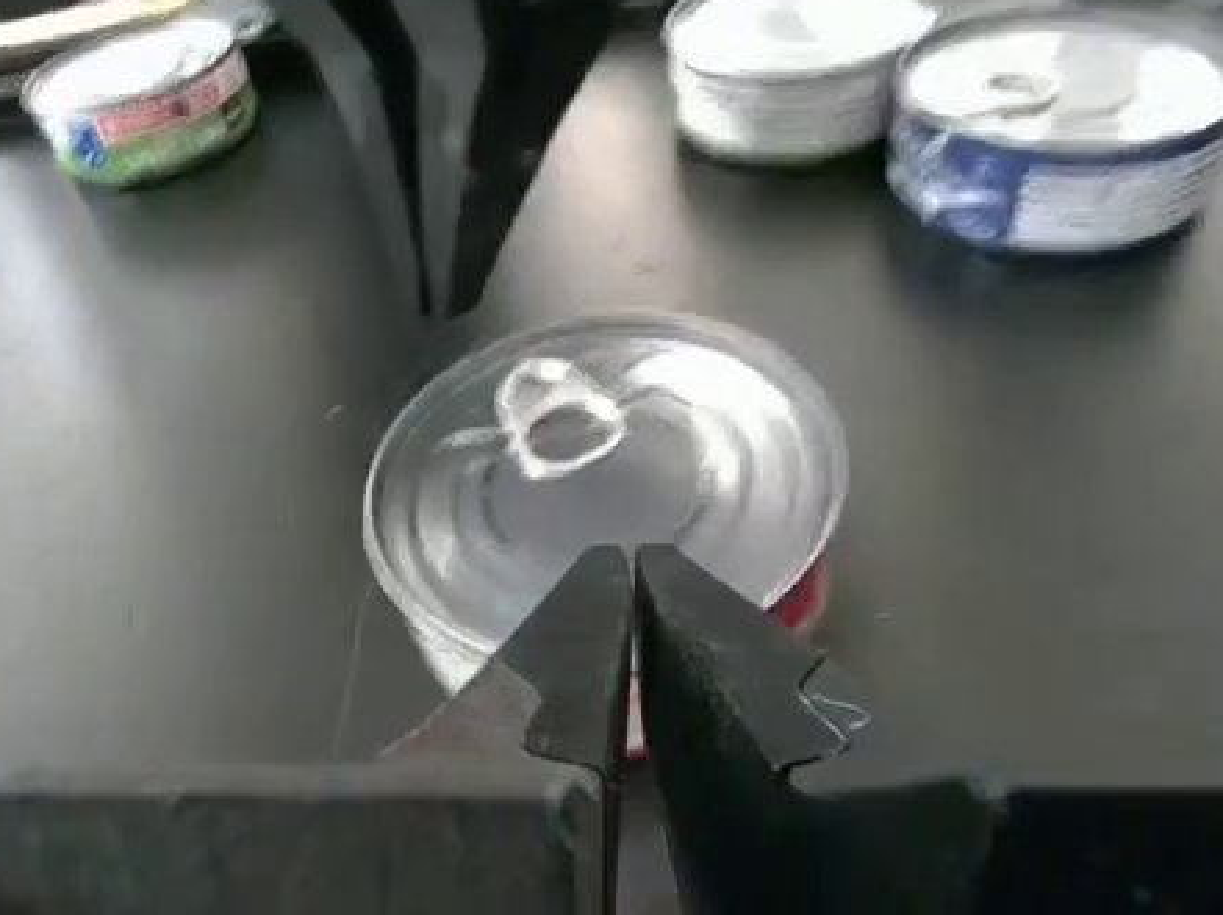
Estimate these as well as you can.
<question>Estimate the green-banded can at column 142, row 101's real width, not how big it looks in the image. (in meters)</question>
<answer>0.080</answer>
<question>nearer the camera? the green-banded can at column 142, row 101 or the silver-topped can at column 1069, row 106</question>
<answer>silver-topped can</answer>
